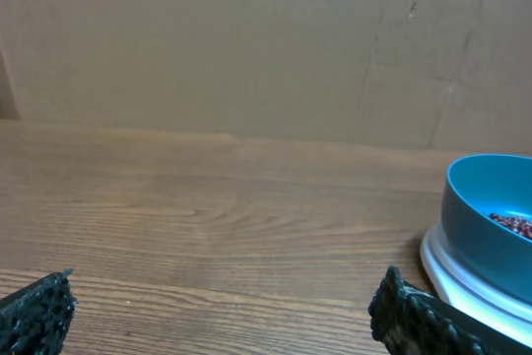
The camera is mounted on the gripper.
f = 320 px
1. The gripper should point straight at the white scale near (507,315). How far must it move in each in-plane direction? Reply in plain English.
224 millimeters right and 139 millimeters down to line up with the white scale.
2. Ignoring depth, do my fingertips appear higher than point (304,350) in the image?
Yes.
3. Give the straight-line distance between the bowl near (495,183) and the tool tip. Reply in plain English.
371 millimeters from the fingertips.
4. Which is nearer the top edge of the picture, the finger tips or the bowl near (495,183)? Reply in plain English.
The bowl near (495,183) is nearer the top of the picture than the finger tips.
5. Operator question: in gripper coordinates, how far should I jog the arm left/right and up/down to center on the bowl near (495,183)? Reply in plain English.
To line the gripper up with the bowl near (495,183) in its own frame, it should move 281 millimeters right and 81 millimeters down.
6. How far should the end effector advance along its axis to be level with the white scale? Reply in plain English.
111 millimeters more.
